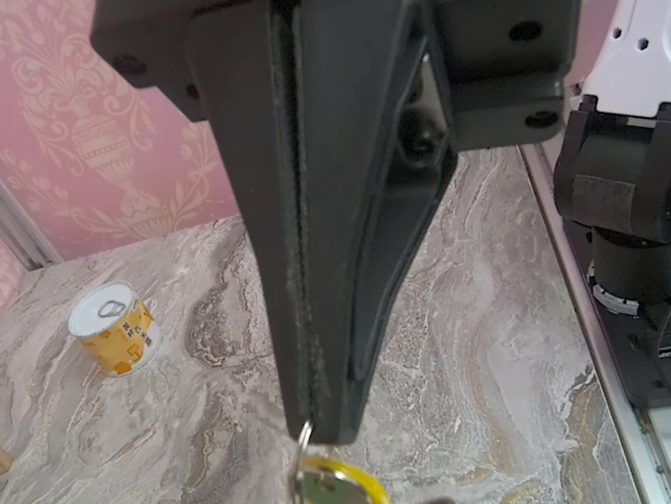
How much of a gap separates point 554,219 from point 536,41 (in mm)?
444

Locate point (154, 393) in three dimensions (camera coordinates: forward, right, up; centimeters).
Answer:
(54.3, -18.2, -13.3)

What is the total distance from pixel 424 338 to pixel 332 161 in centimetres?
40.1

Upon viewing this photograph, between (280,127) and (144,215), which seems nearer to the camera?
(280,127)

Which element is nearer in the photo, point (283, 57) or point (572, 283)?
point (283, 57)

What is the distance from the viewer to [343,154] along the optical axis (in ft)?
0.332

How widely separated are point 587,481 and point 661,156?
19.1 centimetres

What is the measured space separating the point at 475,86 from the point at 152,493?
0.434 metres

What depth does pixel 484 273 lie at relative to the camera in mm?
521

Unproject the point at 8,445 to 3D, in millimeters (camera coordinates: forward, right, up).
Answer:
(554, -344, -190)

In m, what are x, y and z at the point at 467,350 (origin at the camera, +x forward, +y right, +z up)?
(0.464, 0.106, -0.076)

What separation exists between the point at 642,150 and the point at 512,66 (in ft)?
0.850

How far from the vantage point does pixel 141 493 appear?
0.460 m

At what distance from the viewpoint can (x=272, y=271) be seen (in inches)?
4.19

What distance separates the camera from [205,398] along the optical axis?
0.517m

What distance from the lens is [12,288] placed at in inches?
32.39

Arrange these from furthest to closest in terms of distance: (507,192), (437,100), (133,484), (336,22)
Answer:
1. (507,192)
2. (133,484)
3. (437,100)
4. (336,22)

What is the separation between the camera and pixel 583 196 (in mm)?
378

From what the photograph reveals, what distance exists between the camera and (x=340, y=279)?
4.05 inches

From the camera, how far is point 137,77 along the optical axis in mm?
132

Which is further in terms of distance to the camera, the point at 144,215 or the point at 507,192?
the point at 144,215

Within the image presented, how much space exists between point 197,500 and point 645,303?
36.8cm

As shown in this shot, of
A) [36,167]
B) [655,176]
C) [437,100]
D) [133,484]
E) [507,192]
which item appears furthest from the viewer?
[36,167]
